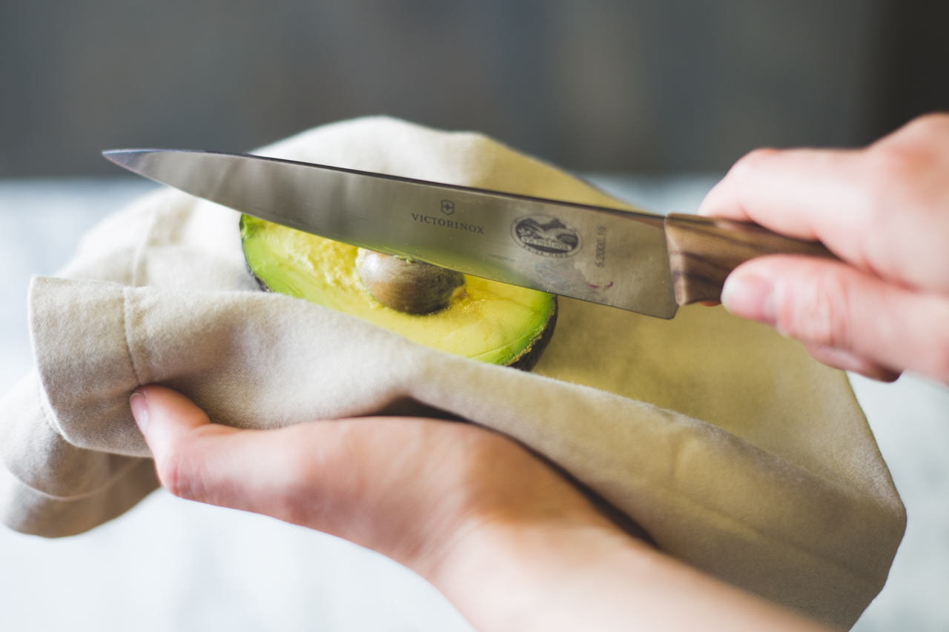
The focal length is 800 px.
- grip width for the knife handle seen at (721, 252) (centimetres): 2.4
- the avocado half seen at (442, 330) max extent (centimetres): 11.5
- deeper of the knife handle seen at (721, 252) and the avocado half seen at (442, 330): avocado half
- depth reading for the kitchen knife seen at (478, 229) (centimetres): 26.1
